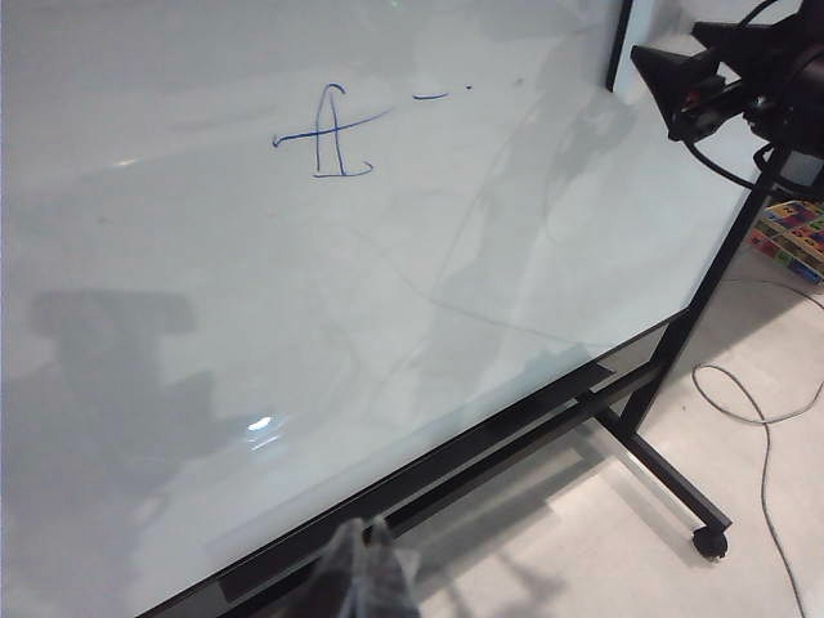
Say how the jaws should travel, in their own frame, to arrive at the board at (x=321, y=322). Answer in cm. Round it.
left 8 centimetres, down 16 centimetres, forward 34 centimetres

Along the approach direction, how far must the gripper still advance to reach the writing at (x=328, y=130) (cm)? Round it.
31 centimetres

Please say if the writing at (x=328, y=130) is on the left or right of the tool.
left

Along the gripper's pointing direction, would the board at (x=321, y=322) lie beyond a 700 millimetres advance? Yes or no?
no

